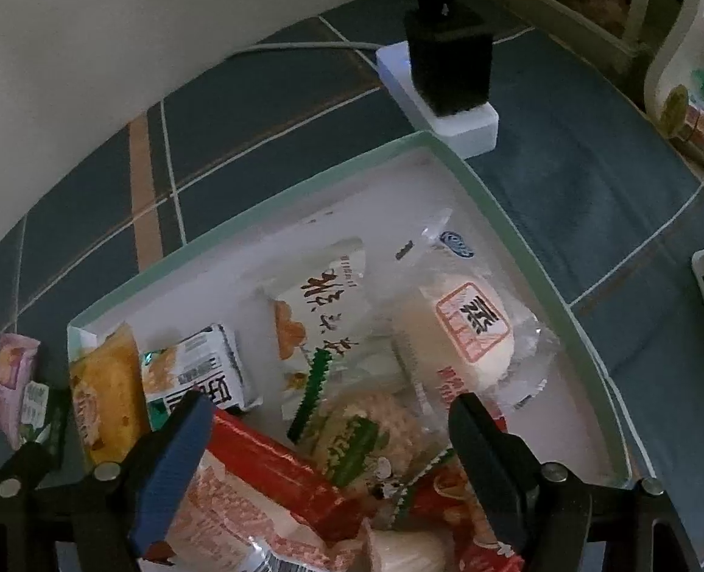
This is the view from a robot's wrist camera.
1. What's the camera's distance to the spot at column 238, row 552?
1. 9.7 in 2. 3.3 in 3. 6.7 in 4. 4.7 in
4
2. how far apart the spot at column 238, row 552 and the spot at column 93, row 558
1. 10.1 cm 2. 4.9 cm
1
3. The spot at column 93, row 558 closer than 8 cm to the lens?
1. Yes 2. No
1
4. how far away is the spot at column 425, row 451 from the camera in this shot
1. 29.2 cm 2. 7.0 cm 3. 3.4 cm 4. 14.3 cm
4
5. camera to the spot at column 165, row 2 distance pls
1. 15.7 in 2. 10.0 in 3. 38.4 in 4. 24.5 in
2
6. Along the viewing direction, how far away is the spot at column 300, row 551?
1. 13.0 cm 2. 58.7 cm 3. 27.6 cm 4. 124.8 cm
1
